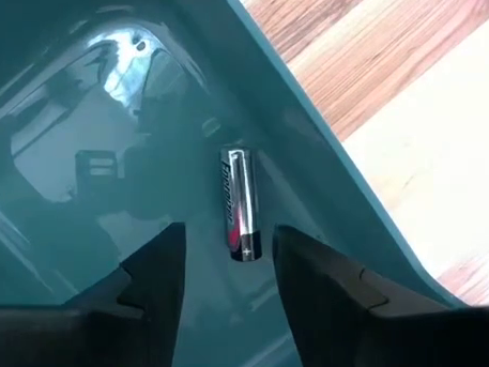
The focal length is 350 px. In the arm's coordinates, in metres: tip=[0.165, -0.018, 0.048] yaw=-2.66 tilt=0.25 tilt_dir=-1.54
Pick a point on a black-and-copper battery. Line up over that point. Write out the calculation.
Black-and-copper battery: at (242, 222)
Spot straight below the gripper: (208, 212)
Error right in the picture ~ 0.012 m
Error up in the picture ~ -0.001 m
Picture right, in the arm's axes = (cos(yaw), sin(yaw)) = (cos(-2.66), sin(-2.66)) = (-0.886, -0.463)
Picture up, in the arm's axes = (-sin(yaw), cos(yaw)) = (0.463, -0.886)
Move = error right * picture right + error up * picture up = 0.012 * (-0.886, -0.463) + (-0.001) * (0.463, -0.886) = (-0.011, -0.005) m
New position = tip + move = (0.165, -0.018) + (-0.011, -0.005) = (0.154, -0.023) m
Distance to move = sqrt((-0.011)**2 + (-0.005)**2) = 0.012 m
Lined up to begin with (within 0.02 m)? 0.012 < 0.02, so yes
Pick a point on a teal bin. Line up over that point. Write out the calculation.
Teal bin: at (51, 101)
Spot straight below the gripper: (208, 212)
Error right in the picture ~ -0.067 m
Error up in the picture ~ 0.050 m
Picture right, in the arm's axes = (cos(yaw), sin(yaw)) = (cos(-2.66), sin(-2.66)) = (-0.886, -0.463)
Picture up, in the arm's axes = (-sin(yaw), cos(yaw)) = (0.463, -0.886)
Move = error right * picture right + error up * picture up = -0.067 * (-0.886, -0.463) + 0.050 * (0.463, -0.886) = (0.083, -0.013) m
New position = tip + move = (0.165, -0.018) + (0.083, -0.013) = (0.248, -0.031) m
Distance to move = sqrt(0.083**2 + (-0.013)**2) = 0.084 m
Lined up to begin with (within 0.02 m)? 0.084 >= 0.02, so no
